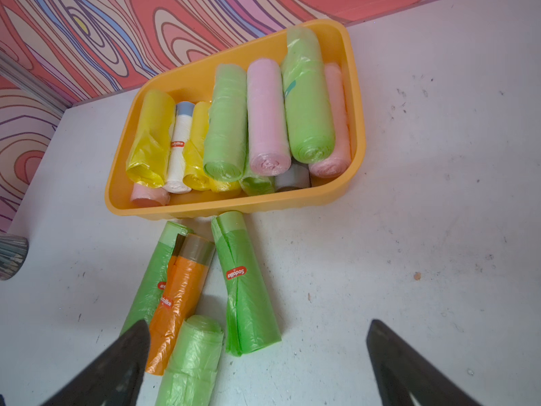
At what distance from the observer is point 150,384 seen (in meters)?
0.277

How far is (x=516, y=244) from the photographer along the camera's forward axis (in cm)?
22.9

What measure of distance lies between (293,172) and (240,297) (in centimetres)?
14.6

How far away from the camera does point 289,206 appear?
0.922 ft

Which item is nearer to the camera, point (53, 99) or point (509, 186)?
point (509, 186)

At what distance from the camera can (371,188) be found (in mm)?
288

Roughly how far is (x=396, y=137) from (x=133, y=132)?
40.2 centimetres

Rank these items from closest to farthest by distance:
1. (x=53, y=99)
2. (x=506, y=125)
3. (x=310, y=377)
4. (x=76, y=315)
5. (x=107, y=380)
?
1. (x=107, y=380)
2. (x=310, y=377)
3. (x=506, y=125)
4. (x=76, y=315)
5. (x=53, y=99)

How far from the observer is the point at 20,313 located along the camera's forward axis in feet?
1.265

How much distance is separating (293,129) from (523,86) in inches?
10.78

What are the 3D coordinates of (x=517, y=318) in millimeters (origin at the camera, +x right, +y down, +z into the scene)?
(213, 93, 211)

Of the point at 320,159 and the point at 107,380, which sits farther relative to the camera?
the point at 320,159

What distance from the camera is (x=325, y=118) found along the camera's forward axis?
0.789ft

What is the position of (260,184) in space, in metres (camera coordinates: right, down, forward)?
(-0.013, -0.022, 0.292)

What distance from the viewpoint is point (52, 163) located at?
536mm

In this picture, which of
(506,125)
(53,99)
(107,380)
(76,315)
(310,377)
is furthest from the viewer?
(53,99)

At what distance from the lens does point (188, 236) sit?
29.1cm

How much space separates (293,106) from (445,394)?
244 mm

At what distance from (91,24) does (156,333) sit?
1.920 ft

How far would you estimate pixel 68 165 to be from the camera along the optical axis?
51.0 centimetres

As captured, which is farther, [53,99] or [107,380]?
[53,99]

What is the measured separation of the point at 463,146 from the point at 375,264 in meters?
0.164

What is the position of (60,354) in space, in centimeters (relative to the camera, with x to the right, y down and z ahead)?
(-32.3, 21.7, 33.1)
